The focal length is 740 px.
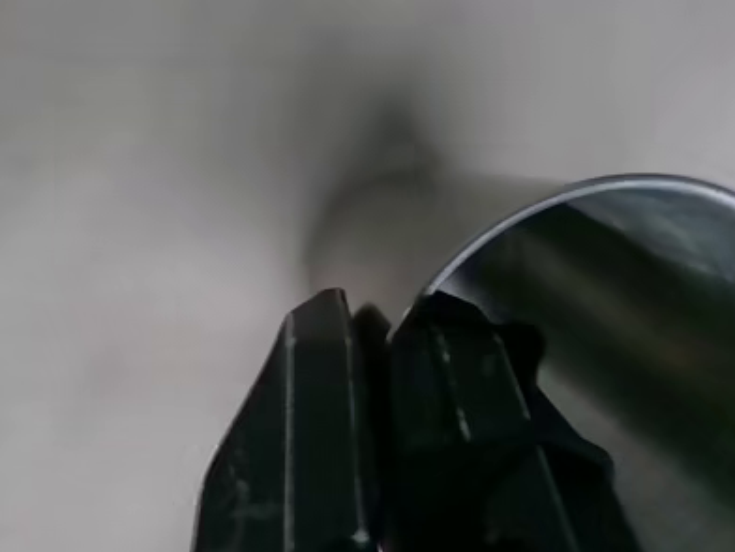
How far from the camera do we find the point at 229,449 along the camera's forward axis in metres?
0.07

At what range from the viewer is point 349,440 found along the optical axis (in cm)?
6.5

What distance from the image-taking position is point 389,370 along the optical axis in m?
0.08

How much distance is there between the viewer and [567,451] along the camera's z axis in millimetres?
67

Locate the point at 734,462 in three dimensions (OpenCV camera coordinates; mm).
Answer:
(50, 25, 108)

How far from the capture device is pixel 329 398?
2.70 inches

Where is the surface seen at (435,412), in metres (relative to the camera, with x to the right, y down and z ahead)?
(0.006, 0.012, 0.069)

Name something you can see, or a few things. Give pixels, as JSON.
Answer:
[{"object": "metal cup", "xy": [670, 368]}]

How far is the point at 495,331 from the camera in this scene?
79mm

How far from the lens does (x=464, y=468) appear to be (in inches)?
2.54

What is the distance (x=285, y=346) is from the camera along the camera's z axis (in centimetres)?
7.5

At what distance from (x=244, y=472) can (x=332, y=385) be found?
0.47 inches
